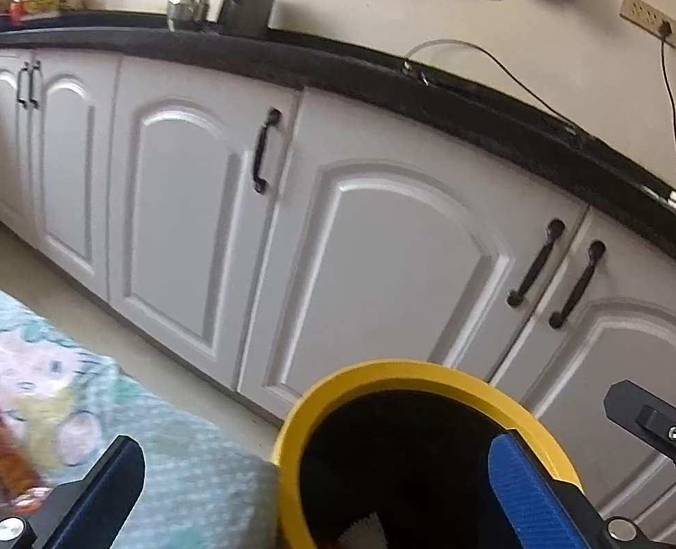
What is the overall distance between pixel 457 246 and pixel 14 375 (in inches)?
19.27

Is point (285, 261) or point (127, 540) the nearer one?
point (127, 540)

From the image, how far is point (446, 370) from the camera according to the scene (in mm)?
393

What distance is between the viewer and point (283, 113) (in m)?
0.563

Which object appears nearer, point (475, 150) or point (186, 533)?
point (186, 533)

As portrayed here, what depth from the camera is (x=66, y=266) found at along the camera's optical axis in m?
0.970

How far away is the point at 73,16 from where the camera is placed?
758 millimetres

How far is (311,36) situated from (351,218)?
748 mm

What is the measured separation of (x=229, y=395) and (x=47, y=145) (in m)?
0.768

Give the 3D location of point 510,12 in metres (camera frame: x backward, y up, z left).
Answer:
(-0.820, 0.640, -0.419)

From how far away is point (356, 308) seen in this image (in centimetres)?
62.8

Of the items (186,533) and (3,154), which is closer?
(186,533)

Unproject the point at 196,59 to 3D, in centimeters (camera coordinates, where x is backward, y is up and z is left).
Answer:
(-57.5, 34.1, 21.0)

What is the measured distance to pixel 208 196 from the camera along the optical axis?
67.2 cm

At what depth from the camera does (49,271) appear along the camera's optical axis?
107.0 centimetres

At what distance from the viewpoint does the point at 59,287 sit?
1030mm

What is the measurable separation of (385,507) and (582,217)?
0.417 metres
